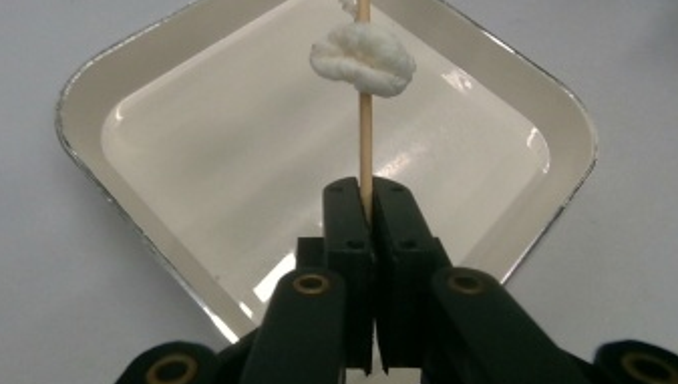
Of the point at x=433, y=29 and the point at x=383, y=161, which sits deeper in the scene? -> point at x=433, y=29
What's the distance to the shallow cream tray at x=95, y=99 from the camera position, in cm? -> 15.0
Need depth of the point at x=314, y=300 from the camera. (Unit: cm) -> 6.7
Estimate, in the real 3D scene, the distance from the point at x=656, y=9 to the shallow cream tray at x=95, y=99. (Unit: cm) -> 27.3
